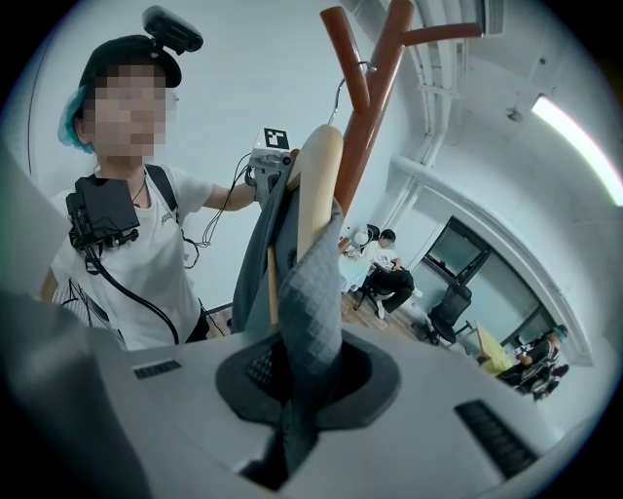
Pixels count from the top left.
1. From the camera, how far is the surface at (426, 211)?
The depth is 185.4 centimetres.
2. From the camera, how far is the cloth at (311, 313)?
The depth is 6.2 centimetres.
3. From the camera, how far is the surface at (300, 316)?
The depth is 6.2 centimetres.
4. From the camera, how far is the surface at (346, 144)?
The depth is 9.8 centimetres.
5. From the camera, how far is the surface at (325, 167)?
The depth is 8.4 centimetres.
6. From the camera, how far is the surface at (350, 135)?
The depth is 9.6 centimetres.
